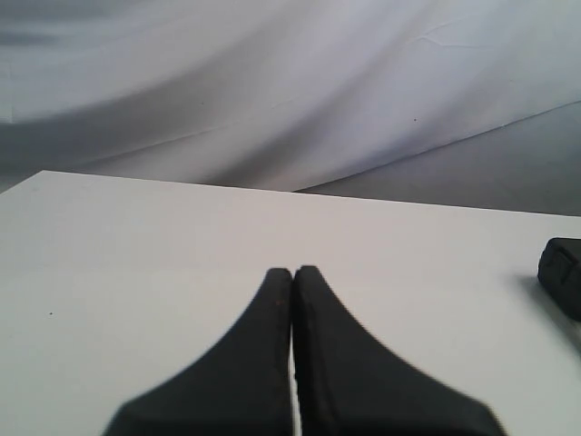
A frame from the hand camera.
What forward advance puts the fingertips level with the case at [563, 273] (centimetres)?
30.8 centimetres ahead.
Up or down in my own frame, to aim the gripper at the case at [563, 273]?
Go down.
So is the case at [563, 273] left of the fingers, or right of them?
My answer: right.
